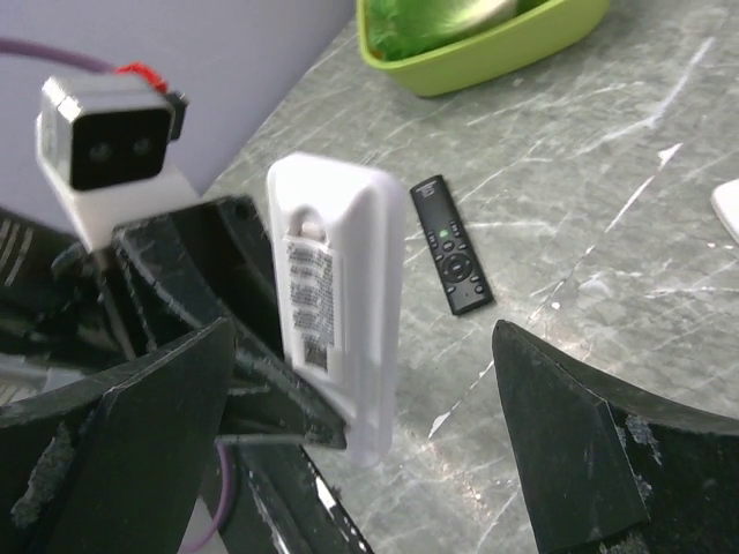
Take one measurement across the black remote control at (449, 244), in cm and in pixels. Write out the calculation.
Physical span ≈ 3.7 cm
Edges: (431, 252), (467, 237)
Apparent span = √((467 - 431)² + (252 - 237)²) = 39 px
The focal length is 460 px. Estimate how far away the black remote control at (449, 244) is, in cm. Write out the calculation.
Distance = focal length × physical span / apparent span = 460 × 3.7 / 39 = 43.6 cm
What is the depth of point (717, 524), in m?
0.06
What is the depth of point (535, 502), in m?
0.11
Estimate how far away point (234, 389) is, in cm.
19.0
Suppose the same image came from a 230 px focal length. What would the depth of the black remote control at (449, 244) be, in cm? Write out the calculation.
Distance = focal length × physical span / apparent span = 230 × 3.7 / 39 = 21.8 cm
